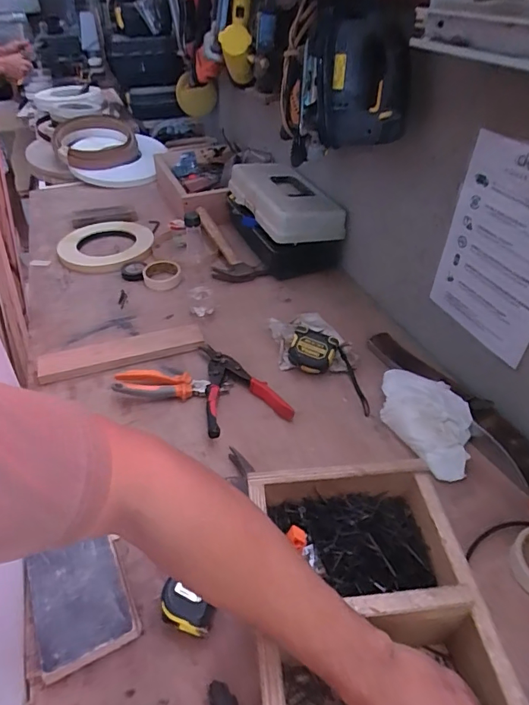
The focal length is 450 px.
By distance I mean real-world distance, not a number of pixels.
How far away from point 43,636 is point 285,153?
1.06 metres

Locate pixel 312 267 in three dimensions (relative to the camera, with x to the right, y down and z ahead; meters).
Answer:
(0.118, -0.207, 1.094)

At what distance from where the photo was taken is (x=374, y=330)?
2.990 feet

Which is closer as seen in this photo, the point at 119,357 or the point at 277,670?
the point at 277,670

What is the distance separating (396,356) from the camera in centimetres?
84.8

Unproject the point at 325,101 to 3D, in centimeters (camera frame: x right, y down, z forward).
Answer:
(10.5, -43.2, 77.5)

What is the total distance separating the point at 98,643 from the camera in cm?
47.9

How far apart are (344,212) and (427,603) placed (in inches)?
32.28

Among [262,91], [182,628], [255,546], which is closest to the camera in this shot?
[255,546]

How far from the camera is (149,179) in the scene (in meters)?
1.49

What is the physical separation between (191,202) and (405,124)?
695 mm

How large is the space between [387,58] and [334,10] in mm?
152

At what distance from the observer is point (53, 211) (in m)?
1.38

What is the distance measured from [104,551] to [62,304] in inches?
24.28

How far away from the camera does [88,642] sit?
47.9cm

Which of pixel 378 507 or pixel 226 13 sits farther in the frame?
pixel 226 13

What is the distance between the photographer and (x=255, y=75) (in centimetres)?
115.4

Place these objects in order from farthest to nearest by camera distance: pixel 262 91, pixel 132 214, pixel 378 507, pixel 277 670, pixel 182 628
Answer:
pixel 132 214, pixel 262 91, pixel 378 507, pixel 182 628, pixel 277 670

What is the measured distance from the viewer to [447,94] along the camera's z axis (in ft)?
2.01

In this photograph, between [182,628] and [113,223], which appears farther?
[113,223]

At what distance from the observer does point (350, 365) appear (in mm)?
825

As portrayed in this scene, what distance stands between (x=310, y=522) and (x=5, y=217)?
79.1 centimetres

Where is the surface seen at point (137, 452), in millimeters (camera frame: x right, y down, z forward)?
(-82, 65, 293)
